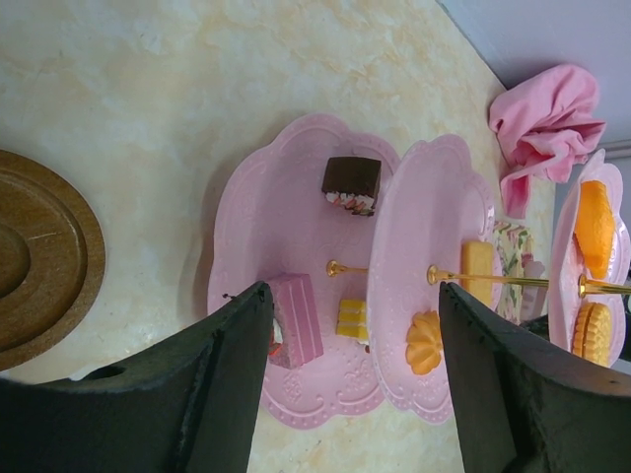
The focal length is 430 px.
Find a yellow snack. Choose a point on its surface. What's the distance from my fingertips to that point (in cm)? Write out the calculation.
Where the fingertips would meet: pixel (355, 292), depth ≈ 14.9 cm
Yellow snack: pixel (595, 219), depth ≈ 22.5 cm
Forward = object depth − fingertip depth = 22.5 − 14.9 = 7.6 cm
Right of the fingertips ≈ 12.8 cm
Down from the fingertips ≈ -2.8 cm
Straight-line distance = √(forward² + right² + down²) = √(7.6² + 12.8² + (-2.8)²) = 15.1 cm
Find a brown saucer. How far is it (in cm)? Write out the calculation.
Location: (15, 231)
Edge pixels: (17, 155), (17, 364)
Span in the image = 364 − 155 = 209 px
Real span ≈ 10.5 cm
Distance from the camera = focal length × real span ÷ span in the image = 430 × 10.5 ÷ 209 = 21.6 cm
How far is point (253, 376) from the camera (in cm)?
12.0
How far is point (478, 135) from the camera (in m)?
0.60
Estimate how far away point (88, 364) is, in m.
0.24
